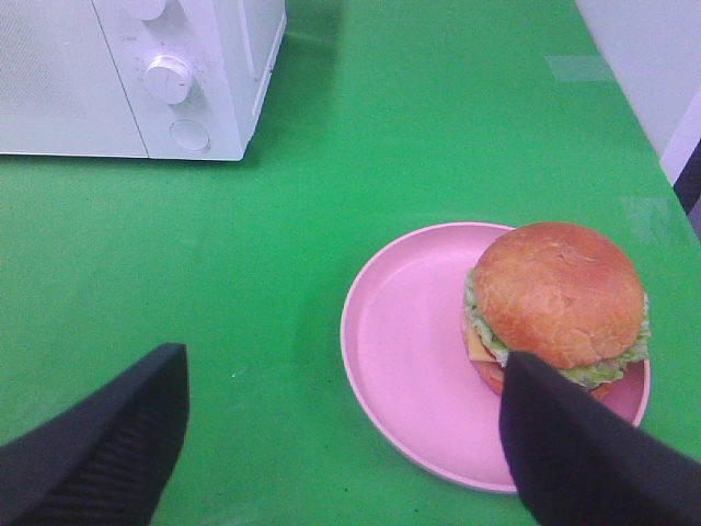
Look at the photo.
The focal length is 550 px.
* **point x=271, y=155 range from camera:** 0.555 metres
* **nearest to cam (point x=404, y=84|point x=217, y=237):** point x=217, y=237
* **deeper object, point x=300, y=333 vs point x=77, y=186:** point x=77, y=186
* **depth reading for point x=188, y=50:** 0.446 metres
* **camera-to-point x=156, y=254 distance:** 0.471 metres
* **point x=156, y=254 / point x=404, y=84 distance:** 0.340 metres
